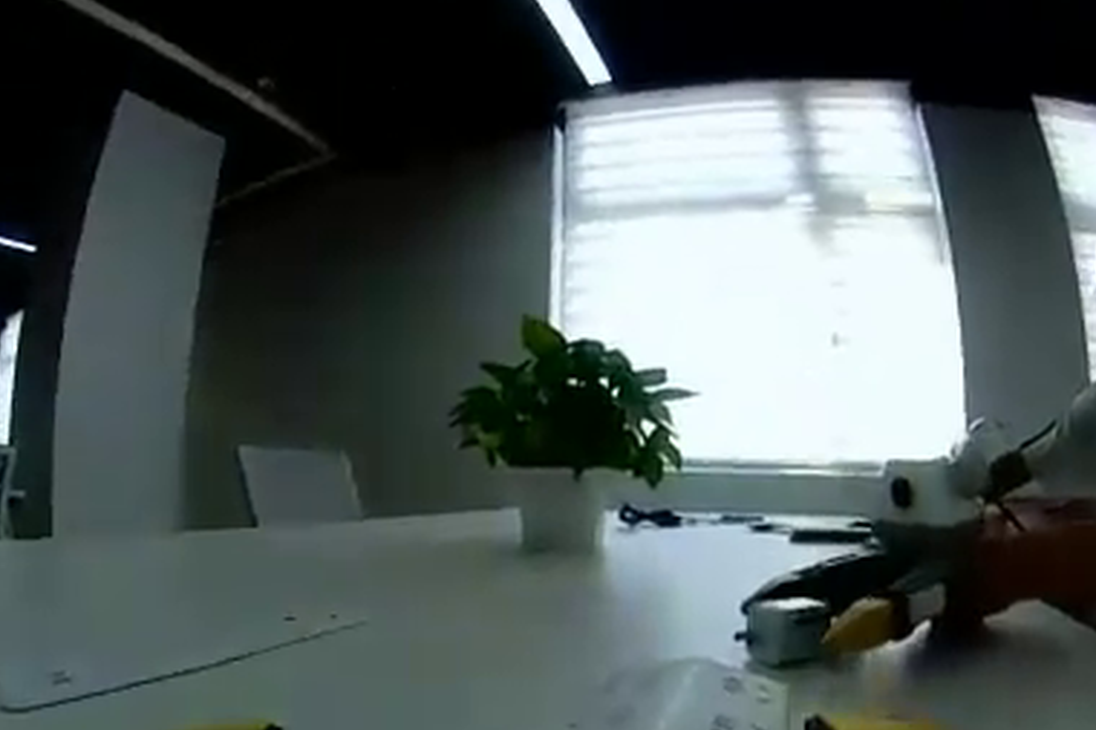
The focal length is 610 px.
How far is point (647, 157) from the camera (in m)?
2.51
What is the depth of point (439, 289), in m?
2.79
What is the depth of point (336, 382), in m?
2.99
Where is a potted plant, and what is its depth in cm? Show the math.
Location: (575, 411)
Endpoints: (511, 495), (628, 360)
Span in the image = sqrt((628 - 511)**2 + (495 - 360)**2) = 179 px
True span ~ 28.7 cm
Depth = focal length * true span / span in the image = 610 * 28.7 / 179 = 97.8 cm
